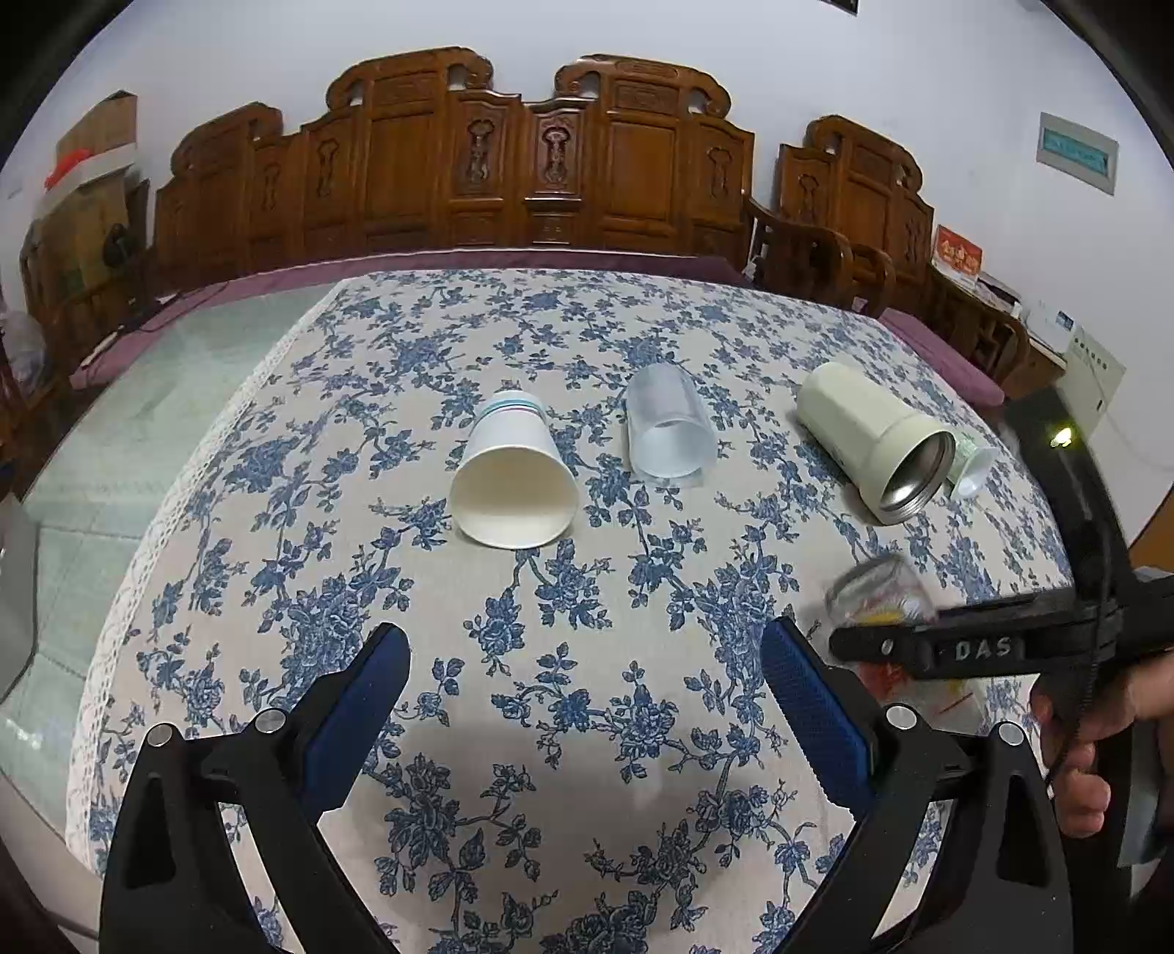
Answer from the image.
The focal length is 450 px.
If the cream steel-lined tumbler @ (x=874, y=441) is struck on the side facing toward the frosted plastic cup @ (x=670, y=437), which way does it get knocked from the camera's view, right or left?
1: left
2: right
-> 2
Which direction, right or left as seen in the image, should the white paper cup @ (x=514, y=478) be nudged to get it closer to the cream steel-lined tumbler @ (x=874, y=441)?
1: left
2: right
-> 2
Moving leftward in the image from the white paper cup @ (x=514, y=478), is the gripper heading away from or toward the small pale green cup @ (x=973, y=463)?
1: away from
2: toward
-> 1
